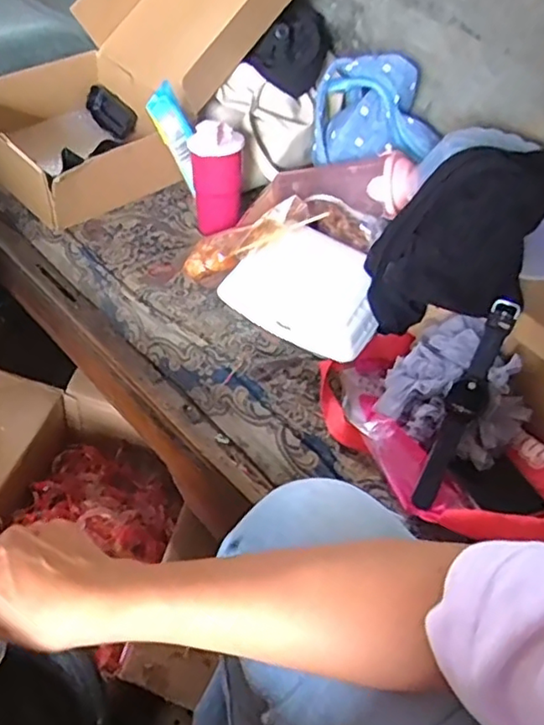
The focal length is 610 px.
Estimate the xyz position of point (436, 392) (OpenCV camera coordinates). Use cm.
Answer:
(17.0, 3.1, 65.5)

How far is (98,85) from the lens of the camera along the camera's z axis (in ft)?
3.122

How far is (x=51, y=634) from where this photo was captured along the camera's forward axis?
36.6cm

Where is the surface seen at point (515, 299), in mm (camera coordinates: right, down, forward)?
(255, -67, 668)

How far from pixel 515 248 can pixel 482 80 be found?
0.305m

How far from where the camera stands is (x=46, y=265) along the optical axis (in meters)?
0.829

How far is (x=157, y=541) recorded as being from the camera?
32.91 inches

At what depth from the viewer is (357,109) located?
832 mm

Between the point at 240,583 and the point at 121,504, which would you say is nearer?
the point at 240,583

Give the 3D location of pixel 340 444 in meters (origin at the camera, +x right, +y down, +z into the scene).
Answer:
(0.071, 0.086, 0.654)

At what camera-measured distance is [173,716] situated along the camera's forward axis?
725 millimetres

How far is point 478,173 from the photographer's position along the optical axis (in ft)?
2.159

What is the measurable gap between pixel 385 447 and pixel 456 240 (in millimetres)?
233

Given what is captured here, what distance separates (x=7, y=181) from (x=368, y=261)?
0.512m

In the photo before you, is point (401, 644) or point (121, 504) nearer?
point (401, 644)

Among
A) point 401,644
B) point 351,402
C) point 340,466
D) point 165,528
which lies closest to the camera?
point 401,644

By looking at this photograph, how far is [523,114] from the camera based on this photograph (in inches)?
33.71

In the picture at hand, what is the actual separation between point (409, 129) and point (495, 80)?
0.119 meters

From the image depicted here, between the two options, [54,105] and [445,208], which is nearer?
[445,208]

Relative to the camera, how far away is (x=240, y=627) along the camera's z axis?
36.9 cm

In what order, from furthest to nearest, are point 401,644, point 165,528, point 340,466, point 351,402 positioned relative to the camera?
point 165,528, point 351,402, point 340,466, point 401,644

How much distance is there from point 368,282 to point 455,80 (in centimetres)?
36.5

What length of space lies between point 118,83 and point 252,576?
83.1 centimetres
